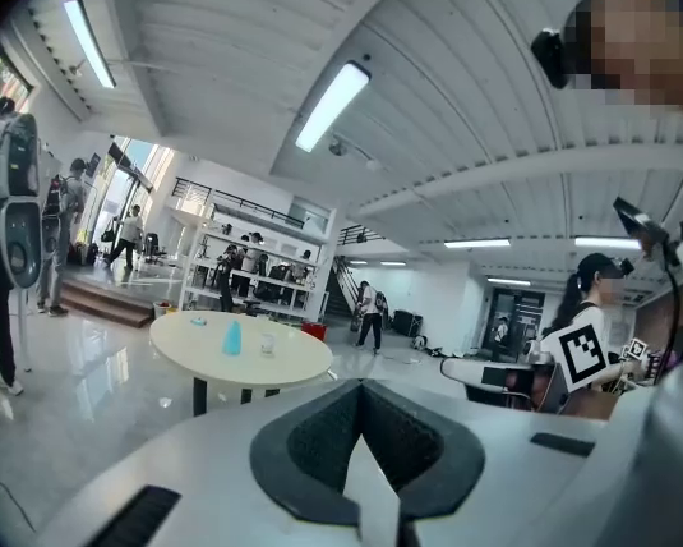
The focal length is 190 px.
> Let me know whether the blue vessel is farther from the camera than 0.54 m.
yes
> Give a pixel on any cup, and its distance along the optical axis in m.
266,343, 0.83 m
